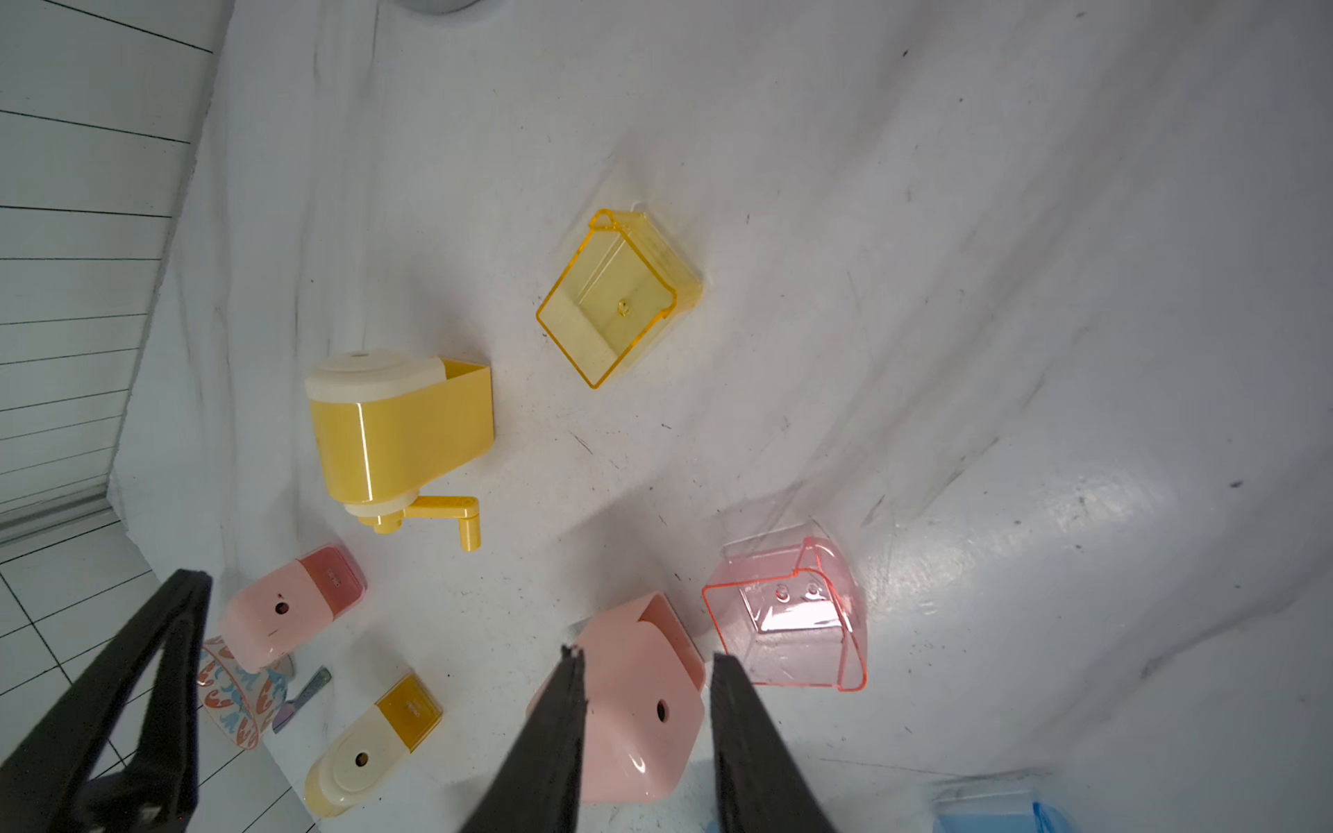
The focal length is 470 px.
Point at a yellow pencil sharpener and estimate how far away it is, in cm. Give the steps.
Pixel: (400, 414)
Edges: (383, 533), (405, 359)
Size in pixels = √((405 − 383)² + (533 − 359)²) = 175 px
True size ≈ 8.6 cm
Depth = focal length × true size ÷ size in pixels = 470 × 8.6 ÷ 175 = 23.1 cm
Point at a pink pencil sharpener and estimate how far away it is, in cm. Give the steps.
Pixel: (294, 602)
Edges: (271, 573), (312, 637)
Size in pixels = √((312 − 271)² + (637 − 573)²) = 76 px
True size ≈ 5.5 cm
Depth = focal length × true size ÷ size in pixels = 470 × 5.5 ÷ 76 = 34.0 cm
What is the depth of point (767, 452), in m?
0.218
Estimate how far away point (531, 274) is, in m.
0.247
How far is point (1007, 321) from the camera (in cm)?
16.7
